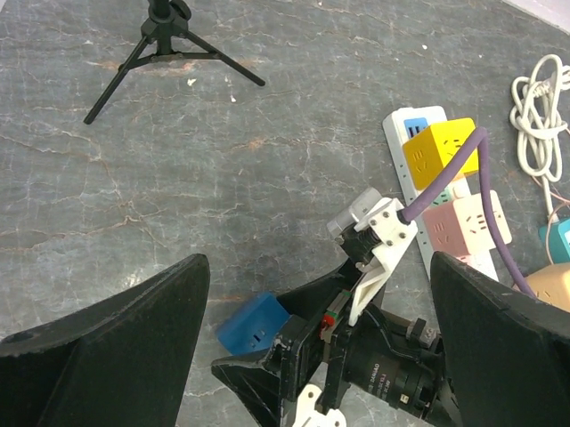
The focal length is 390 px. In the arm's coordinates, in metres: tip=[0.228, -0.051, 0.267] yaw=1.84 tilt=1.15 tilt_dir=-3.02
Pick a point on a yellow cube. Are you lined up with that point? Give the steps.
Yellow cube: pixel (431, 149)
Where the gripper would land, going straight down: (237, 291)
Offset right in the picture ≈ 0.186 m
Offset up in the picture ≈ 0.148 m
Picture right, in the arm's axes = (cos(yaw), sin(yaw)) = (cos(1.84), sin(1.84)) = (-0.266, 0.964)
Picture up, in the arm's axes = (-sin(yaw), cos(yaw)) = (-0.964, -0.266)
Move = offset right · picture right + offset up · picture up = 0.186 · (-0.266, 0.964) + 0.148 · (-0.964, -0.266) = (-0.192, 0.140) m
New position = tip + move = (0.228, -0.051) + (-0.192, 0.140) = (0.036, 0.089) m
Distance to move = √((-0.192)² + 0.140²) = 0.238 m
Lined up (within 0.02 m)? 0.238 ≥ 0.02, so no
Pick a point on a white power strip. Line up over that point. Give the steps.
White power strip: pixel (431, 113)
Where the gripper would land, going straight down: (237, 291)
Offset right in the picture ≈ 0.221 m
Offset up in the picture ≈ 0.219 m
Picture right, in the arm's axes = (cos(yaw), sin(yaw)) = (cos(1.84), sin(1.84)) = (-0.266, 0.964)
Picture up, in the arm's axes = (-sin(yaw), cos(yaw)) = (-0.964, -0.266)
Move = offset right · picture right + offset up · picture up = 0.221 · (-0.266, 0.964) + 0.219 · (-0.964, -0.266) = (-0.270, 0.155) m
New position = tip + move = (0.228, -0.051) + (-0.270, 0.155) = (-0.042, 0.104) m
Distance to move = √((-0.270)² + 0.155²) = 0.311 m
Lined up to begin with (within 0.02 m)? 0.311 ≥ 0.02, so no
